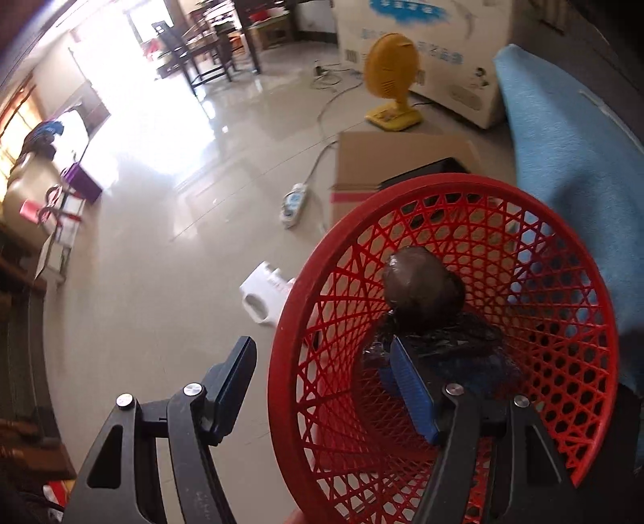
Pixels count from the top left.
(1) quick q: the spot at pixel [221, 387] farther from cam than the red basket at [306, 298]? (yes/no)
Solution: No.
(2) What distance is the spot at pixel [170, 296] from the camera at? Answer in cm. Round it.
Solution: 77
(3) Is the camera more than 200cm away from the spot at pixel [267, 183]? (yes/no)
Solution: No.
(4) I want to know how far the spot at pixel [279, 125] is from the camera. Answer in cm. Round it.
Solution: 108
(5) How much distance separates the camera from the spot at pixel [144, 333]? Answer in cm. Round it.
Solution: 72
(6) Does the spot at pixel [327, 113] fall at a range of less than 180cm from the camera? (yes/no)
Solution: Yes.
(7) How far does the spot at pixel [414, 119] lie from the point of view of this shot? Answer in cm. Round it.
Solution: 93
